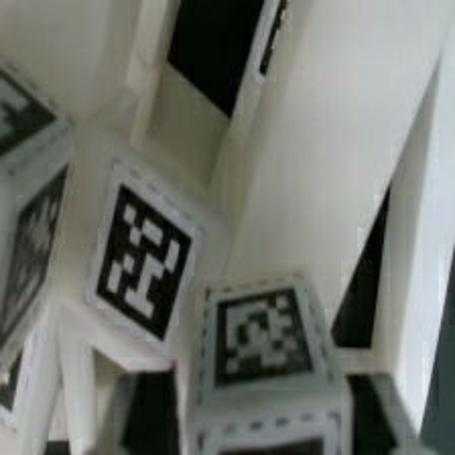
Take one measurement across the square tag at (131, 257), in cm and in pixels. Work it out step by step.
Physical size ≈ 2.5 cm
Endpoints: (98, 249), (193, 272)
Size in the image = √((193 − 98)² + (272 − 249)²) = 98 px
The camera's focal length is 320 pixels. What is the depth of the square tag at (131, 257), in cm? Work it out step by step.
Depth = focal length × physical size / size in the image = 320 × 2.5 / 98 = 8.2 cm
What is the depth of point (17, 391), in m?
0.095
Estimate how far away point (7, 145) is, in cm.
6.3
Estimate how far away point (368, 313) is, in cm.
20.3
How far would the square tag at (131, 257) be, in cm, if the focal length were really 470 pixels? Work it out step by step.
Depth = focal length × physical size / size in the image = 470 × 2.5 / 98 = 12.0 cm
